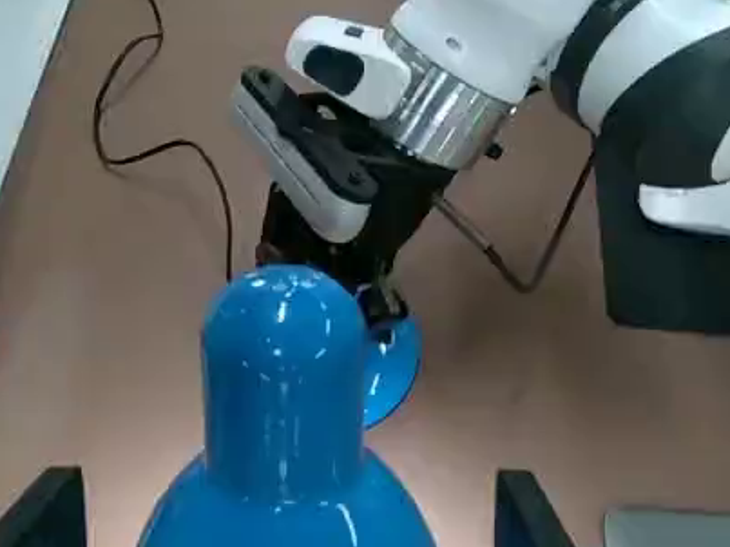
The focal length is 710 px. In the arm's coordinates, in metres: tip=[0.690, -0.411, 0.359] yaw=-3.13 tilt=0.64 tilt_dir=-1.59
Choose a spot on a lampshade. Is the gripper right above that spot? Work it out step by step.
Lampshade: pixel (287, 535)
Going straight down, the gripper lands at: (296, 490)
Gap right in the image ≈ -0.002 m
Gap up in the image ≈ -0.010 m
Image right, in the arm's axes = (cos(yaw), sin(yaw)) = (cos(-3.13), sin(-3.13)) = (-1.000, -0.012)
Image up, in the arm's axes = (-sin(yaw), cos(yaw)) = (0.012, -1.000)
Move = gap right × image right + gap up × image up = -0.002 × (-1.000, -0.012) + (-0.010) × (0.012, -1.000) = (0.002, 0.010) m
Goal = tip + move = (0.690, -0.411) + (0.002, 0.010) = (0.692, -0.401) m
Distance to move = √(0.002² + 0.010²) = 0.010 m
Lined up (within 0.02 m)? 0.010 < 0.02, so yes
